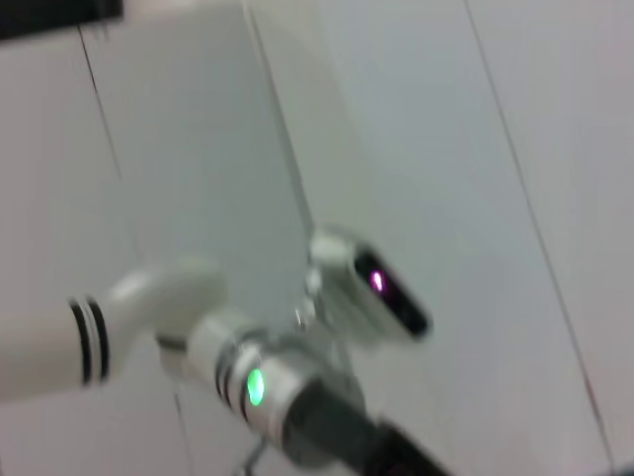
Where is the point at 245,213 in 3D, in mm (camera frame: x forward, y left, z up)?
(1065, 114, 40)

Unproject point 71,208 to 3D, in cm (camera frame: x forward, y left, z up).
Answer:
(101.0, 36.7, 4.4)

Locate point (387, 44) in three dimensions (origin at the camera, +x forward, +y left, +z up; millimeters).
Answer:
(839, -88, 241)

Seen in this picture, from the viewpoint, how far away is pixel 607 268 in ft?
1.939

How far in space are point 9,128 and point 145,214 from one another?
0.774ft

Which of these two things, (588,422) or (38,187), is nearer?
(588,422)

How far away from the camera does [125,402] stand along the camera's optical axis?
0.953m

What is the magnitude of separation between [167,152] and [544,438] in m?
0.684

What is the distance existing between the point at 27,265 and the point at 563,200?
2.436 feet

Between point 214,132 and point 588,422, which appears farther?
point 214,132

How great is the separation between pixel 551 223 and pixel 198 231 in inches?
22.51

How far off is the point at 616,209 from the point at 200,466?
2.196 feet

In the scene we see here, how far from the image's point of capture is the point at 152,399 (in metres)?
0.959

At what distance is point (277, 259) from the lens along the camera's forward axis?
1.059 metres

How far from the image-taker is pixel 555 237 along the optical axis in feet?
2.105

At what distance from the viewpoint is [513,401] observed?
742 mm

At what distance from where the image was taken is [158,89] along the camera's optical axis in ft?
3.542

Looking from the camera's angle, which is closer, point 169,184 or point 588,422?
point 588,422

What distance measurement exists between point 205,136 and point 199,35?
177mm

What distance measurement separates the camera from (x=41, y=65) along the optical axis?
3.452ft

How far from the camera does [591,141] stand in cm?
57.4
